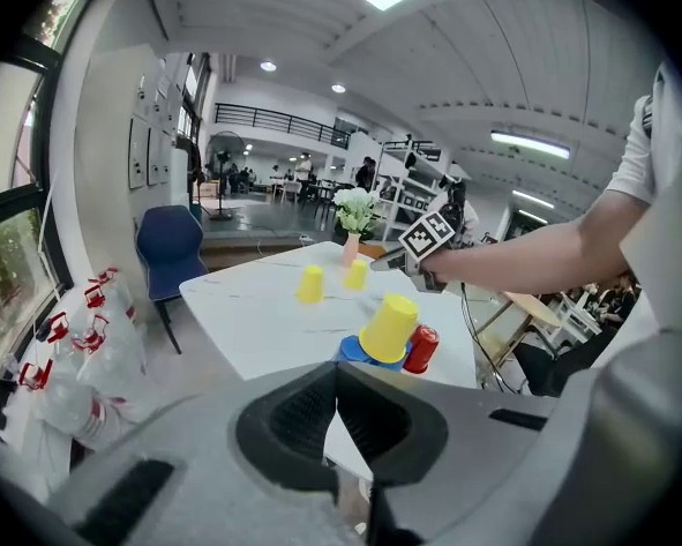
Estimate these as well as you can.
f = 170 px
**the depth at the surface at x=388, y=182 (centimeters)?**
275 cm

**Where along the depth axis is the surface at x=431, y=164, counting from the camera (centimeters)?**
253 cm

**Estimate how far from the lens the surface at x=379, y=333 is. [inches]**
9 in

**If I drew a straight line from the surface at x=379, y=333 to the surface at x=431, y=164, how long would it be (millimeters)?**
3352 mm

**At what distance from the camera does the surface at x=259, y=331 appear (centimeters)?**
31 cm

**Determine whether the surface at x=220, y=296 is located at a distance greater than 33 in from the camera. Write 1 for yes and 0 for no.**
0

